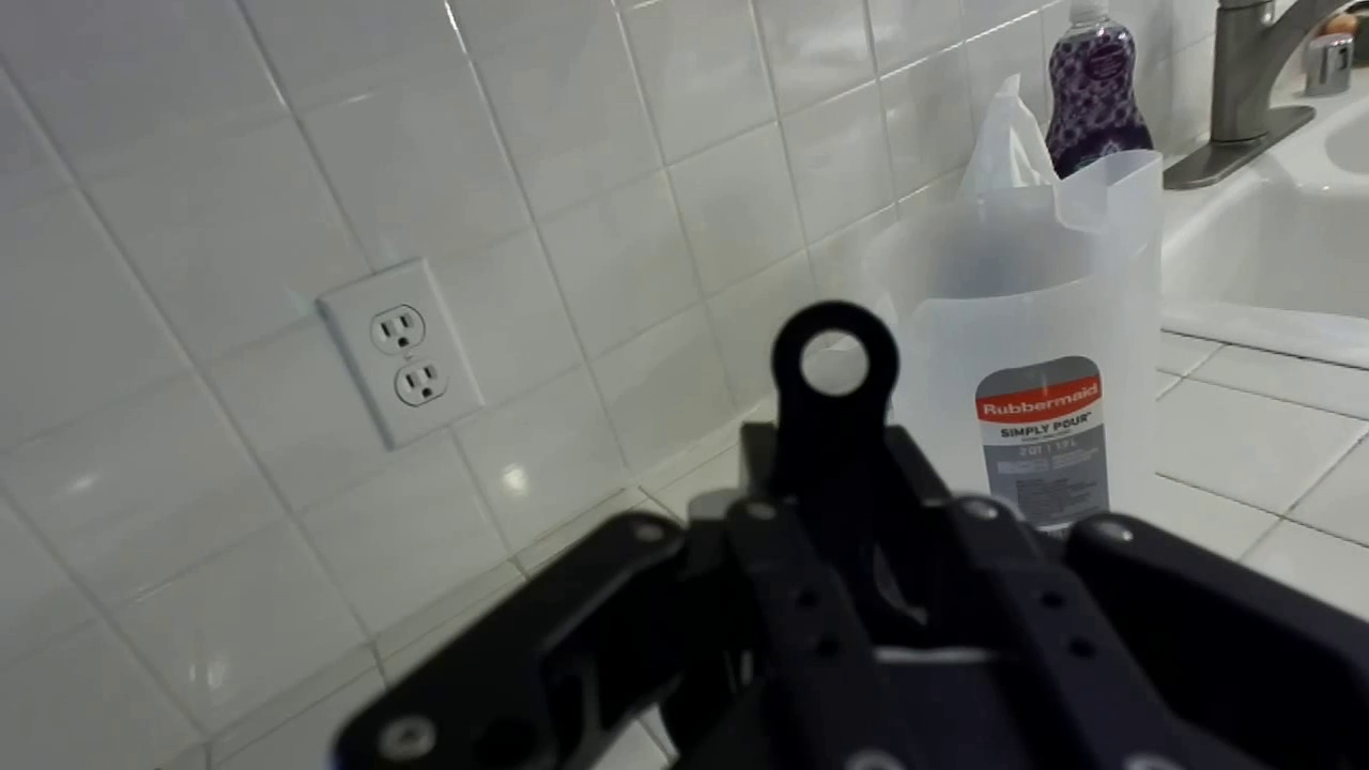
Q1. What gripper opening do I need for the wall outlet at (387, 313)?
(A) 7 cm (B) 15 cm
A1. (A) 7 cm

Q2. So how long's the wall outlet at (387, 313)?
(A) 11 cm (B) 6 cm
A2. (A) 11 cm

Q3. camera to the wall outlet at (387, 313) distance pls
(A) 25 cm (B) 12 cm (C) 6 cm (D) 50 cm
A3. (D) 50 cm

